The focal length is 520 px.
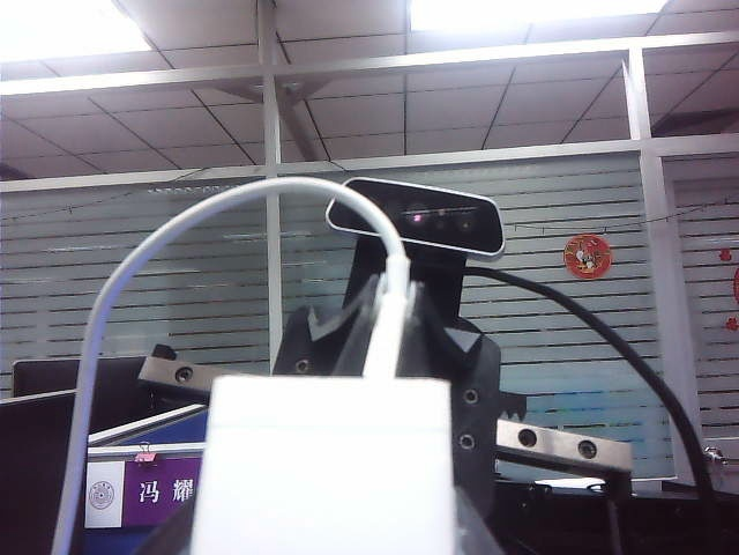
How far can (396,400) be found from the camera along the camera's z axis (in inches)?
3.45

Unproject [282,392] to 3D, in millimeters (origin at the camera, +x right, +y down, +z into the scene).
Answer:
(-16, 19, 87)

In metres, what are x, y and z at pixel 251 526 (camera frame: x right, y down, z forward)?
(-0.019, 0.037, 0.078)

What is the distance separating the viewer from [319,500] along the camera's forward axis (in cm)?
8.1

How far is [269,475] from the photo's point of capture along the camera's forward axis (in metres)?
0.081

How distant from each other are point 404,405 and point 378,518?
0.058 ft

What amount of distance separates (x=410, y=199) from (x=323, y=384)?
12.6cm

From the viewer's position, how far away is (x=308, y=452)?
0.083m

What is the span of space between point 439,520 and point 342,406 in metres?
0.023

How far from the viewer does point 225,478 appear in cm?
8.1

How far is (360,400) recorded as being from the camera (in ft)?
0.287

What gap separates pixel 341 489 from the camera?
82mm

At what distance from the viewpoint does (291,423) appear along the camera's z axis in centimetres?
8.5

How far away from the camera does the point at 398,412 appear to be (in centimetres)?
8.7

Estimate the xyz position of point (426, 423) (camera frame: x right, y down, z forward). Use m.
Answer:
(0.008, 0.024, 0.086)

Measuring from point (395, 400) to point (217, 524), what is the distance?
3.3 cm
